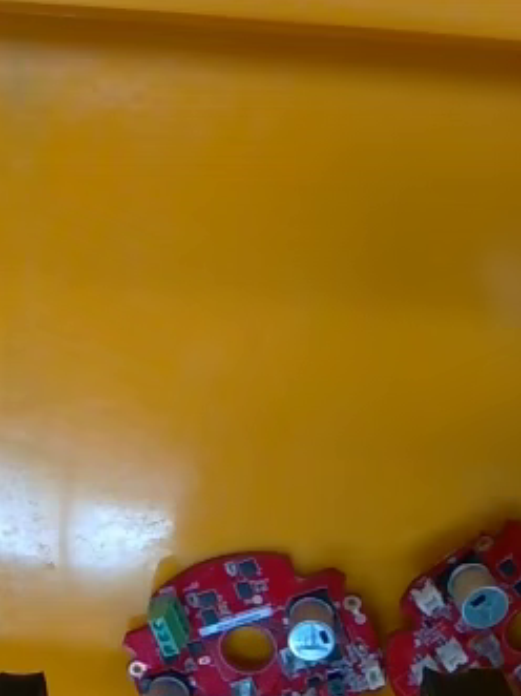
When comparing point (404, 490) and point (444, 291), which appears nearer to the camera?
point (444, 291)

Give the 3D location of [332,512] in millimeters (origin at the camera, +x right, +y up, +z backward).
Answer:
(25, -57, -290)

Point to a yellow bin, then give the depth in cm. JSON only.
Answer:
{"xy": [263, 287], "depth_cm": 25.7}

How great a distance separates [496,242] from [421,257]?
0.023 metres

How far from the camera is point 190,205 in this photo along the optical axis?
247 mm

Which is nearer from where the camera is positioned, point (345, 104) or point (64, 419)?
point (345, 104)

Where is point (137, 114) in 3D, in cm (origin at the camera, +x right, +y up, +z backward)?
(-3.6, 6.8, -23.6)

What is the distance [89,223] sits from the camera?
0.250 metres

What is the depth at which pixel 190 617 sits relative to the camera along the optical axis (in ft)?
0.991

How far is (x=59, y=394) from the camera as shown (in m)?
0.273

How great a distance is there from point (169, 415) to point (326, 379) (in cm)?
5.3

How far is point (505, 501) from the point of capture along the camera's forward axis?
288mm

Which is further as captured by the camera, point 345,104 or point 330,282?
point 330,282

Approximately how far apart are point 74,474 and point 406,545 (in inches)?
4.67

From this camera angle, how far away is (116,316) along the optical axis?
26.2cm

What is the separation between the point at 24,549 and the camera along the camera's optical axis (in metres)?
0.298

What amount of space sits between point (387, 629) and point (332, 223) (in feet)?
0.506

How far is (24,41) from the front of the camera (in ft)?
0.750
